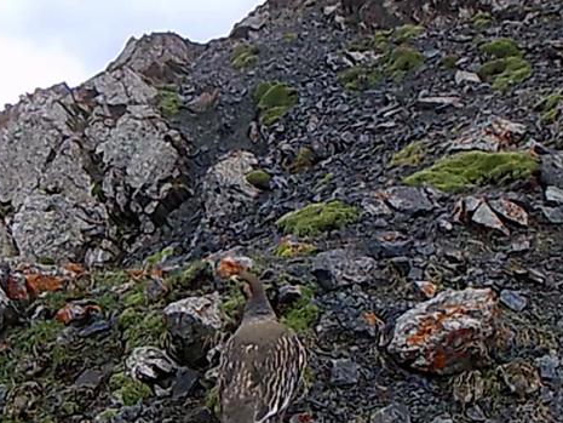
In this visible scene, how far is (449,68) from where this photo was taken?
28543 millimetres

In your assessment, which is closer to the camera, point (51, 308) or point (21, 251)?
point (51, 308)

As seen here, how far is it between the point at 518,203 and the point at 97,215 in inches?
488

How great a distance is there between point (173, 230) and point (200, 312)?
10.6 meters

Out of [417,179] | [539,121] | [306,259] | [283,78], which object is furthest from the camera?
[283,78]

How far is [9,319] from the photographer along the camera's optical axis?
13.2m

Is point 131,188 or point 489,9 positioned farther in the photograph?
point 489,9

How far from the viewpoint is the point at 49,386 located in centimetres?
1124

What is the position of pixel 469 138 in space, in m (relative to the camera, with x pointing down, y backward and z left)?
(-2.05, -20.54, -5.28)

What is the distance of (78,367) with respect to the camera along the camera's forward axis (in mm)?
11544

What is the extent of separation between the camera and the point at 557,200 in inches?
608

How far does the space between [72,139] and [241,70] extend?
11699mm

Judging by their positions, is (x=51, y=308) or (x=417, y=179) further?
(x=417, y=179)

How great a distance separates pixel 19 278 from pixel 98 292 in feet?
5.09

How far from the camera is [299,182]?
72.8 ft

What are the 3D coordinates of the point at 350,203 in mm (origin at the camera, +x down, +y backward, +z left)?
(-208, -17751, -1693)

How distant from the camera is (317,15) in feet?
131

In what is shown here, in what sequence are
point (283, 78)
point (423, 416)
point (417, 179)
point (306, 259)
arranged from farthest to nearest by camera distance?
1. point (283, 78)
2. point (417, 179)
3. point (306, 259)
4. point (423, 416)

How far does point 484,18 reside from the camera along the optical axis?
111 feet

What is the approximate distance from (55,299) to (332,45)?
24511 millimetres

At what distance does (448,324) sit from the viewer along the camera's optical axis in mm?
10357

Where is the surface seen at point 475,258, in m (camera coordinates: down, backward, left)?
(0.88, -13.46, -3.57)

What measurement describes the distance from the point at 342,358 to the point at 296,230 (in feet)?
21.0
